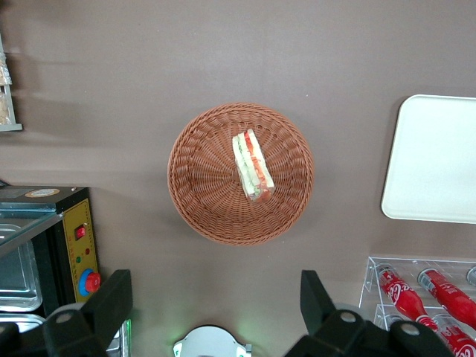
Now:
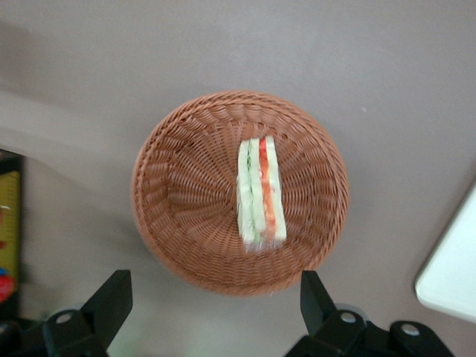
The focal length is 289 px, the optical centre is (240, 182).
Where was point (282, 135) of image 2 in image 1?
[258, 126]
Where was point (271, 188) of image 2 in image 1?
[257, 160]
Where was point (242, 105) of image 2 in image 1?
[226, 113]
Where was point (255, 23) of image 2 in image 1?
[221, 60]
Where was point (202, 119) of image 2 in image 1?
[203, 129]
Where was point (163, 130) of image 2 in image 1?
[180, 142]
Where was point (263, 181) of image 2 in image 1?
[252, 157]
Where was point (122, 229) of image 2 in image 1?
[166, 222]
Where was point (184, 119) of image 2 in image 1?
[192, 132]
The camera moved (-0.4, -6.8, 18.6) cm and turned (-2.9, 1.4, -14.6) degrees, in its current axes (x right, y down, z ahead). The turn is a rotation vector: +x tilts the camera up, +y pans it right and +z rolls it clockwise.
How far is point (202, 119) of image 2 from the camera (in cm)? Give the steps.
Same point in image 1: (203, 129)
Lens distortion: small
Corrected for the turn = (203, 129) rotated by (2.9, -1.4, 14.6) degrees = (212, 105)
Disparity in y = 105 - 119 = -14 px
Pixels from centre = 105 - 182 = -77 px
Depth = (focal length * move down - pixels from centre * move ahead) / disparity = (289 * (-6.8) - (-77) * 18.6) / (-14) = (-1965.2 - (-1432.2)) / (-14) = -533 / (-14) = 38.1 cm
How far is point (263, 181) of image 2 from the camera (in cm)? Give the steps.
Same point in image 1: (252, 157)
Lens distortion: small
Corrected for the turn = (252, 157) rotated by (2.9, -1.4, 14.6) degrees = (253, 145)
Disparity in y = 145 - 181 = -36 px
Pixels from centre = 145 - 182 = -37 px
Depth = (focal length * move down - pixels from centre * move ahead) / disparity = (289 * (-6.8) - (-37) * 18.6) / (-36) = (-1965.2 - (-688.2)) / (-36) = -1277 / (-36) = 35.5 cm
